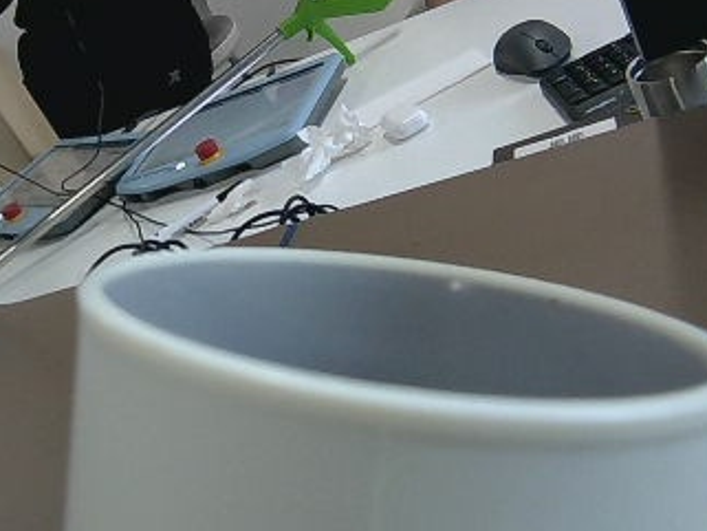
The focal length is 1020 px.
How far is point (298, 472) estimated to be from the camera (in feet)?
0.351

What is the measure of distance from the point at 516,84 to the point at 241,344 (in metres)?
0.980

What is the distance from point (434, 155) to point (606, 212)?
420 mm

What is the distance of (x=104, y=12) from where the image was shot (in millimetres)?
1769

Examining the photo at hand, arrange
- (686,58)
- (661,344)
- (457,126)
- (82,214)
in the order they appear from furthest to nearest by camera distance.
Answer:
(82,214) → (457,126) → (686,58) → (661,344)

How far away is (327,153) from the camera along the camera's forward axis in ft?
3.733

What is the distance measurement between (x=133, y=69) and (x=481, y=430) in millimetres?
1787

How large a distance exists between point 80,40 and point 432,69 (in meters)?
0.804

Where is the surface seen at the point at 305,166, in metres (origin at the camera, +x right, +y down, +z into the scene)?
(-0.054, -0.110, 1.126)

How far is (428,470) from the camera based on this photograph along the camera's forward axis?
0.106 meters

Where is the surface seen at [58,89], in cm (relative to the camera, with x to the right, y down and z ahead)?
(-53.5, -31.9, 179.1)

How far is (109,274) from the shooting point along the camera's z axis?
13.8cm

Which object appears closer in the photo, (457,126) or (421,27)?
(457,126)

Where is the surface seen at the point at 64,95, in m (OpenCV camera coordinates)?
(-0.523, -0.307, 1.794)

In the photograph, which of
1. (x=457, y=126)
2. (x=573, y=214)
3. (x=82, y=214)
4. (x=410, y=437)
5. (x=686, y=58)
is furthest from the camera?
(x=82, y=214)

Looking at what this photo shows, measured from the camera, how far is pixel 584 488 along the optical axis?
0.110m

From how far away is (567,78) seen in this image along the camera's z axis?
1.017 metres

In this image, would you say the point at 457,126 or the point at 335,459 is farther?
the point at 457,126

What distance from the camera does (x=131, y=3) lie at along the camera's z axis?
70.48 inches

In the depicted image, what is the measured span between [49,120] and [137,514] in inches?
70.93

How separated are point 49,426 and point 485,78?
0.645 m

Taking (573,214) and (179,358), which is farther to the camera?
(573,214)

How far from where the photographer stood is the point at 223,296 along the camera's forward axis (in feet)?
0.515
